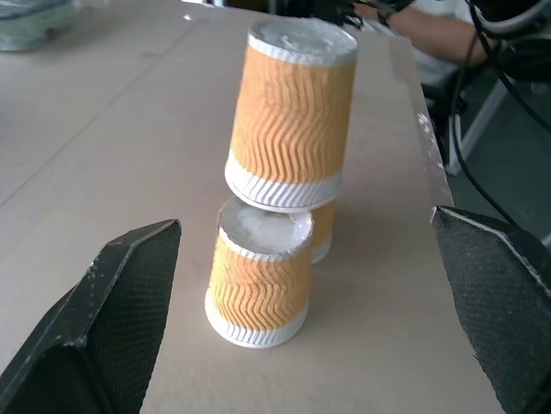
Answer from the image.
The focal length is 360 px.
the top cup observed depth (inches): 6.6
distance from pixel <368, 296> to pixel <279, 109> (inches): 6.3
